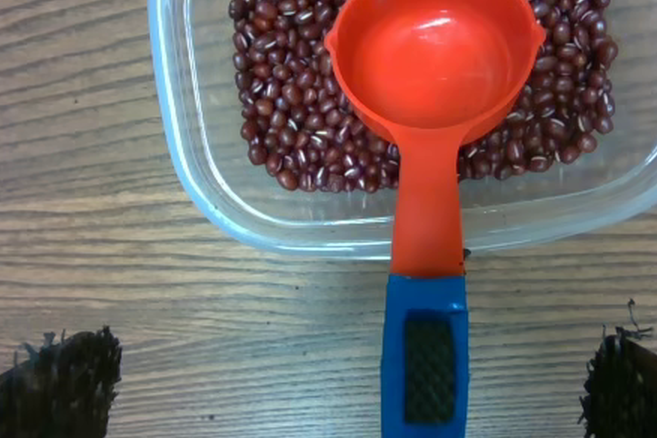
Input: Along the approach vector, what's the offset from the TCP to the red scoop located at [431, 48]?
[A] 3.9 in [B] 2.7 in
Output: A
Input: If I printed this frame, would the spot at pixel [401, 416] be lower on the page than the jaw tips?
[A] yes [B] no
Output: A
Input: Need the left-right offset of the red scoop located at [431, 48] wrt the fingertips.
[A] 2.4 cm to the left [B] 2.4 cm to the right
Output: B
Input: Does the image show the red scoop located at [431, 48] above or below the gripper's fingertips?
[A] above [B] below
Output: A
